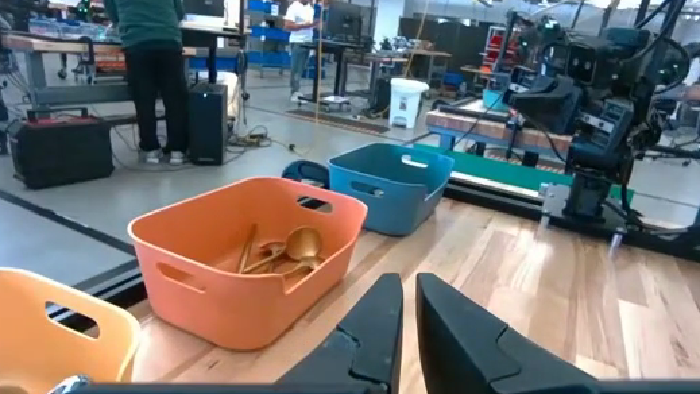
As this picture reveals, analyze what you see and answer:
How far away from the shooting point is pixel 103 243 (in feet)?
7.16

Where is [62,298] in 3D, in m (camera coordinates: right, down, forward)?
(-0.172, 0.061, 0.266)

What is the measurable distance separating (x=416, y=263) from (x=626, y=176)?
0.37 m

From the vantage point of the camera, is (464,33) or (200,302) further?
(464,33)

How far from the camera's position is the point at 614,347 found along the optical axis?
1.301 ft

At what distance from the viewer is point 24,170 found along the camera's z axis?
261.3cm

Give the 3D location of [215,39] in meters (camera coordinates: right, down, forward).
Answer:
(-1.177, -1.374, 3.949)

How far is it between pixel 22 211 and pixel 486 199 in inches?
102.98

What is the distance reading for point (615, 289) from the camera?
506mm

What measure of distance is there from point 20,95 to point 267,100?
309.5 centimetres

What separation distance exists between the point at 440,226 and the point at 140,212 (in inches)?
92.30

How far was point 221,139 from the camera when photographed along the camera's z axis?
3557mm

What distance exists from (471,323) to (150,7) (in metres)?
3.50

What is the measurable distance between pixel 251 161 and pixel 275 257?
336.9 centimetres

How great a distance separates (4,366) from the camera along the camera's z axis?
0.28 meters

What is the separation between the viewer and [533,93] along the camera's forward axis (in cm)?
53.1

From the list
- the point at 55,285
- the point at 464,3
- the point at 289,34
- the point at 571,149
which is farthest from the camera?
the point at 289,34

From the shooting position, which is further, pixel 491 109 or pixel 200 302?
pixel 491 109

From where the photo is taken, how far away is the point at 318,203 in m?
0.63

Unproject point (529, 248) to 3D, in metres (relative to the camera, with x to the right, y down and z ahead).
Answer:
(0.250, 0.072, 0.594)

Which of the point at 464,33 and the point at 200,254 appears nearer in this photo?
the point at 200,254

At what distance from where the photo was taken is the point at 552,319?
17.02 inches

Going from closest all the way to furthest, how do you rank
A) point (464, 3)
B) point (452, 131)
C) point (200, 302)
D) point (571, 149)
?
point (200, 302)
point (571, 149)
point (452, 131)
point (464, 3)
